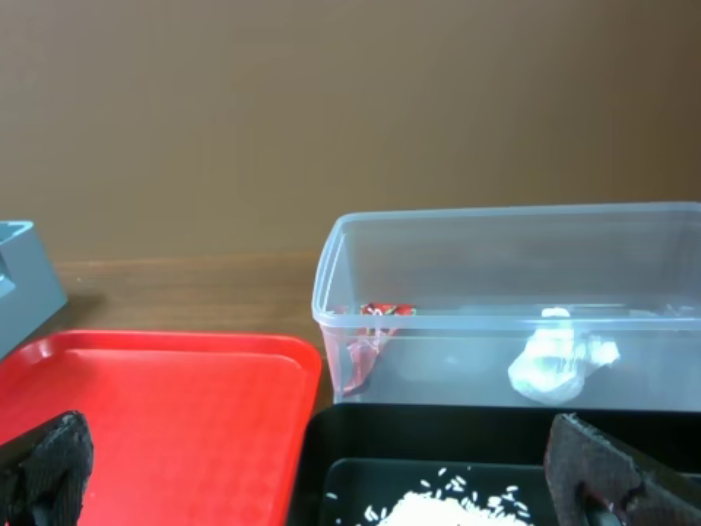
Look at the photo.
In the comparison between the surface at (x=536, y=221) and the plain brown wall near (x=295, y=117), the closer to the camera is the surface at (x=536, y=221).
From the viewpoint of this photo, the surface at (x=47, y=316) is 20.1 inches away.
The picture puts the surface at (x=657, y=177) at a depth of 23.0 inches.
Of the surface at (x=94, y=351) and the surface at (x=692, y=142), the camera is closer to the surface at (x=94, y=351).
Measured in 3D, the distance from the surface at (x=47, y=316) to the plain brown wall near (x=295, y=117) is 14.4 inches.
